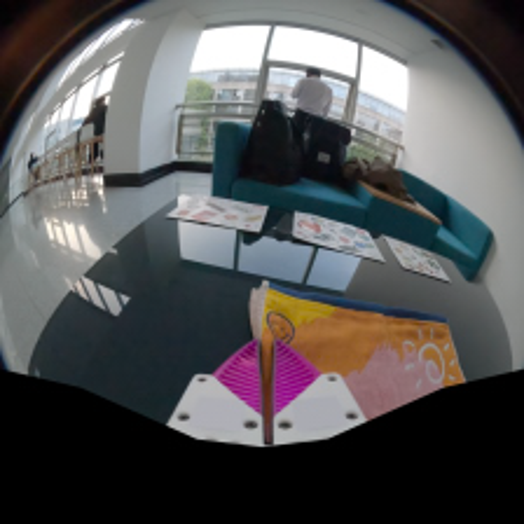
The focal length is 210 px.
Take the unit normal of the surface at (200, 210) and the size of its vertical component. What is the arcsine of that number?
approximately 90°
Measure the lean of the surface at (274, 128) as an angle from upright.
approximately 9°
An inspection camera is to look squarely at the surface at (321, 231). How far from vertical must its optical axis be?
approximately 2°
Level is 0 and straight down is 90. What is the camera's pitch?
approximately 36°
